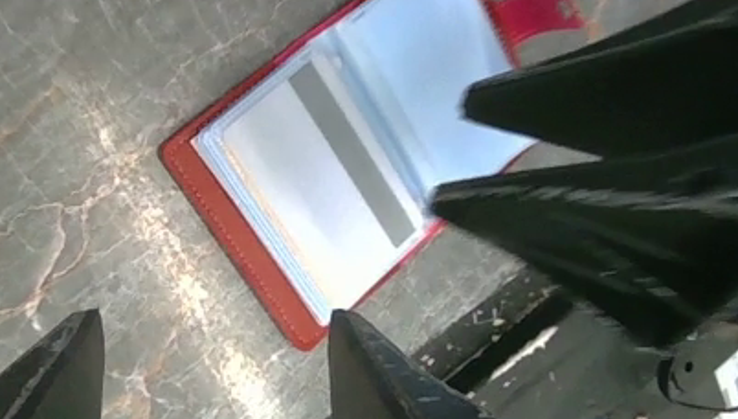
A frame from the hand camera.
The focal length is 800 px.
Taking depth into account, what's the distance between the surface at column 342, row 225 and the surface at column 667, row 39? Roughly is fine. 14 cm
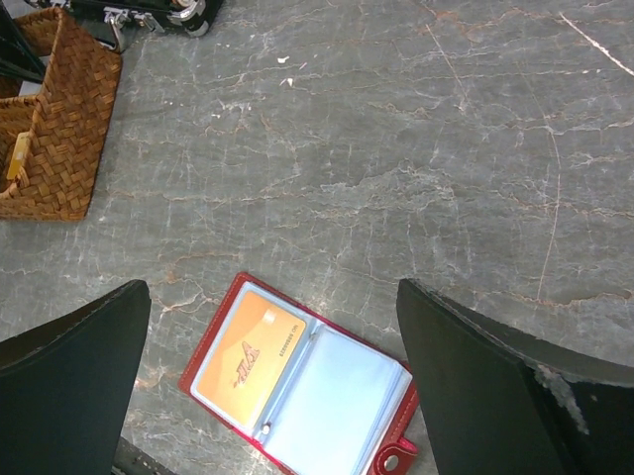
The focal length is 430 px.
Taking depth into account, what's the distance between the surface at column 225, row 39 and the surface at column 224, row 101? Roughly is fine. 7 cm
